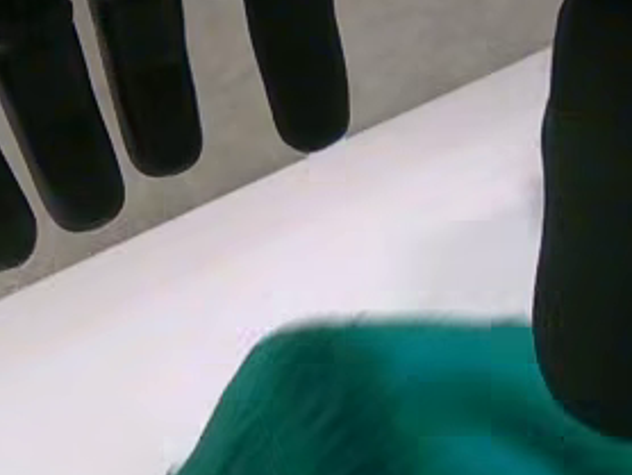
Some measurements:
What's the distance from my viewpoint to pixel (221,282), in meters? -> 0.595 m
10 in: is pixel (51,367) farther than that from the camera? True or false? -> true
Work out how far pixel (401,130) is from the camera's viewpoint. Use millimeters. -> 802 mm
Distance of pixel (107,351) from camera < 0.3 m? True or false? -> false
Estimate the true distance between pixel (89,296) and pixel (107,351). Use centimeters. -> 11.0 cm
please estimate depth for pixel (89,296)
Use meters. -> 0.649 m
